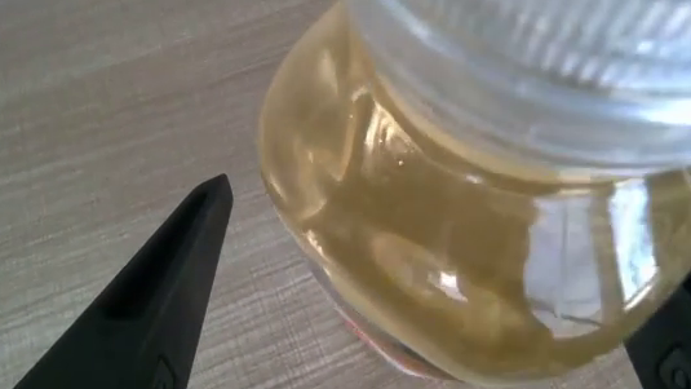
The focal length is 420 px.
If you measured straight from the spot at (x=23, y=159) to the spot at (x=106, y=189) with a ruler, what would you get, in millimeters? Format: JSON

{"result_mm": 50}

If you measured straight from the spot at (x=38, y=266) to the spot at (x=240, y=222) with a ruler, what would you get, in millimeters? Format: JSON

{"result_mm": 93}

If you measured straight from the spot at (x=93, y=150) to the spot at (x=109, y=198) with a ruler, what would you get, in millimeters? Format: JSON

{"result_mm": 31}

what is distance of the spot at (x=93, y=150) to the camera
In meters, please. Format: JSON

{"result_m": 0.220}

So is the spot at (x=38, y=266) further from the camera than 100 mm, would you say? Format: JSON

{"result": true}

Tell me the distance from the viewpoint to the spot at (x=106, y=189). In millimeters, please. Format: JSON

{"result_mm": 210}

